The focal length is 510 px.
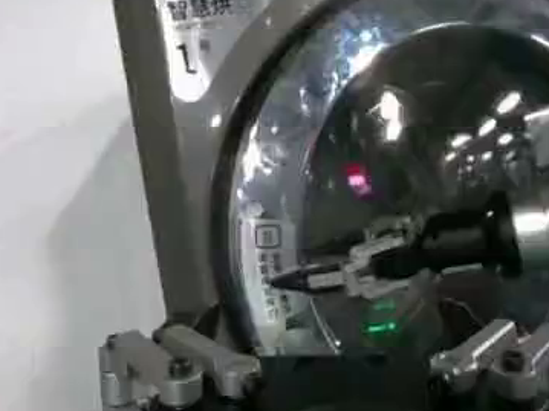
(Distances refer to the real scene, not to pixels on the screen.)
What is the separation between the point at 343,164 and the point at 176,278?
0.22 m

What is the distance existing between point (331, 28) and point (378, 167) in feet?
0.54

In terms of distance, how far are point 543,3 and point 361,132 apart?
0.27m

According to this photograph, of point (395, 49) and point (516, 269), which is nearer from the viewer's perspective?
point (516, 269)

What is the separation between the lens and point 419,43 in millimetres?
571

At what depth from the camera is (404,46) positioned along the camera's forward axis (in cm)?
56.8

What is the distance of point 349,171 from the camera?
0.57 m

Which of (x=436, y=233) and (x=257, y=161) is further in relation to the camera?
(x=257, y=161)

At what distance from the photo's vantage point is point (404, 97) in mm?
577

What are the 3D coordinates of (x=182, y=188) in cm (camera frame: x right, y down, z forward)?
(-9.4, -1.8, 53.3)

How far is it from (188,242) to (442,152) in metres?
0.30

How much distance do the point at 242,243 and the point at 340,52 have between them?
0.773ft

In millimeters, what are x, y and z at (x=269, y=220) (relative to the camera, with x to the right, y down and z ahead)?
(-4, 16, 535)

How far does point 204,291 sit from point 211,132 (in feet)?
0.55

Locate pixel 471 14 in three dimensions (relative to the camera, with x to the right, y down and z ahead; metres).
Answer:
(0.231, -0.223, 0.568)

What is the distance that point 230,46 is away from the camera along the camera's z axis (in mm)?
537

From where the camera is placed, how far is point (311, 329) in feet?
1.77

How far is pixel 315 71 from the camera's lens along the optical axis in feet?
1.82

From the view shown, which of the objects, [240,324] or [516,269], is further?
[240,324]

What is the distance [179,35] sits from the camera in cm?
53.2

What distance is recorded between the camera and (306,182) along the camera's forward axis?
54.8 cm
